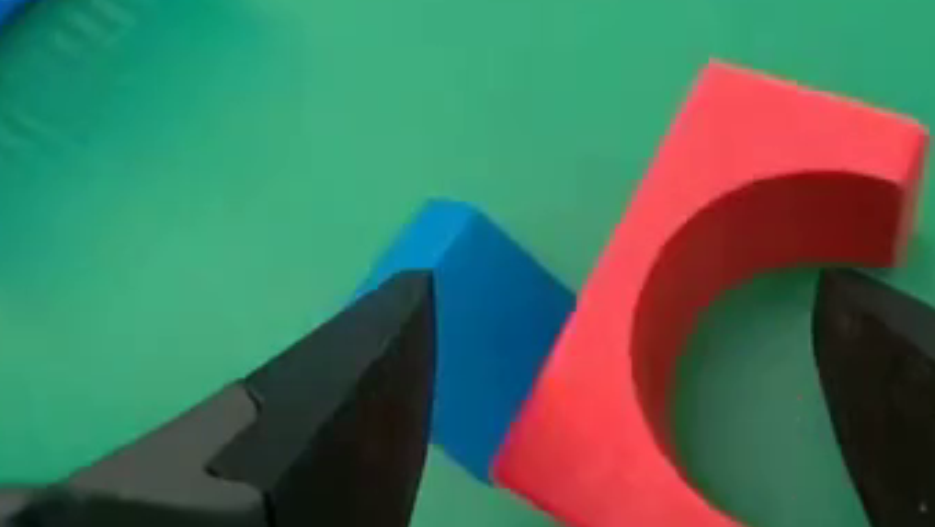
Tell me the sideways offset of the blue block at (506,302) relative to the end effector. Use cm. 1.5 centimetres to the left
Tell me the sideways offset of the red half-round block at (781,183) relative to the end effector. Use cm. 2.1 centimetres to the right
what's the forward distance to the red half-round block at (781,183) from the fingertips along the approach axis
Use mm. About 9 millimetres
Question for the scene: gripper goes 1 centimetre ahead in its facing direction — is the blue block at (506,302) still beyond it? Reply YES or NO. YES
